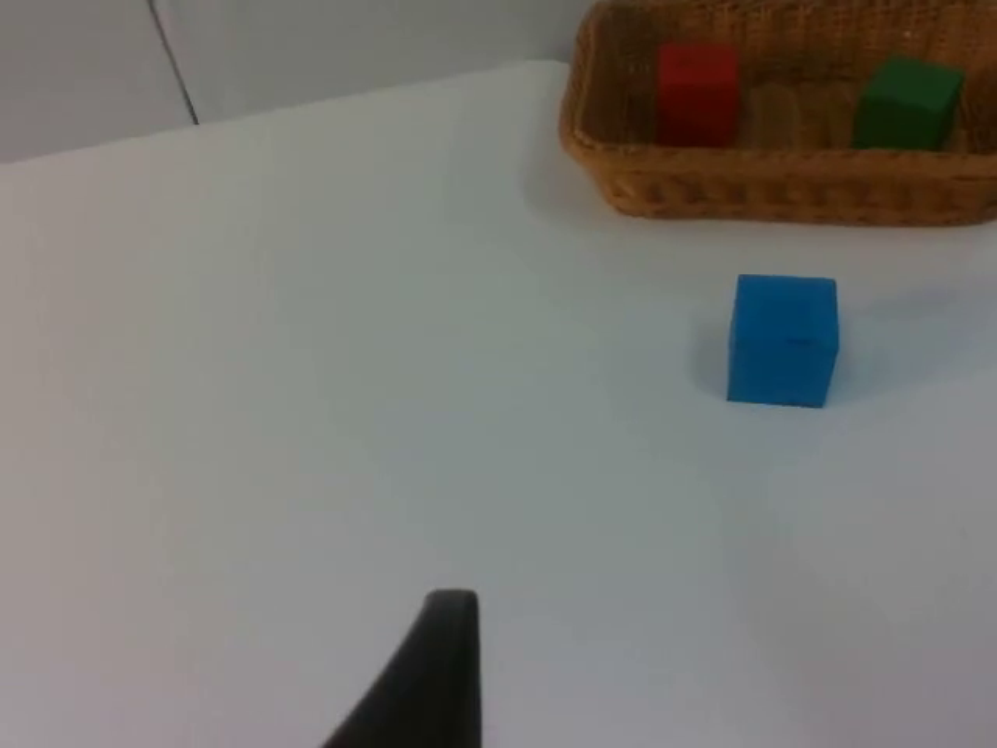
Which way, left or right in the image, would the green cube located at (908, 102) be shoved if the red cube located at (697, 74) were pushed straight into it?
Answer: right
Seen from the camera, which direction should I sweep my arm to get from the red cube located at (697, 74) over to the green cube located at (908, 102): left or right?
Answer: right
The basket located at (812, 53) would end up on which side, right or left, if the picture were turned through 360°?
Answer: right
